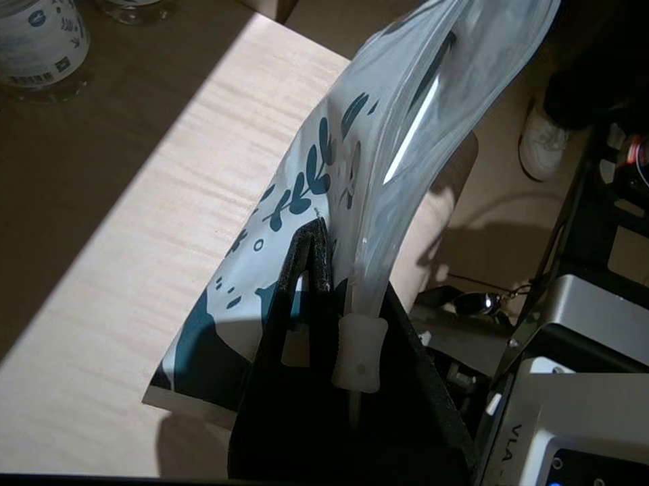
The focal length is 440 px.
Prompt: how far is it pixel 53,252 to pixel 117,127
(in cm)
Response: 9.6 cm

Prompt: How far does pixel 53,252 lie from the point of view of this shot in cm?
Response: 26.1 cm

Prompt: What depth would a depth sensor at the camera report for pixel 117,127 in cm?
Response: 29.4 cm

Prompt: Is pixel 48,288 nearer the camera than pixel 593,44, or is it the reverse?
Response: Pixel 48,288

Prompt: Please tell me the depth of pixel 111,171 as seen from the camera. (in cm)
Response: 28.4 cm

Prompt: If I'm looking through this camera, how far away is pixel 255,106 in cm?
Response: 31.8 cm

Prompt: Please verify whether the lens is less than 60 cm from pixel 35,122.
Response: Yes

Prompt: How far off is pixel 593,44 from pixel 48,288 in cm?
Response: 143.7 cm

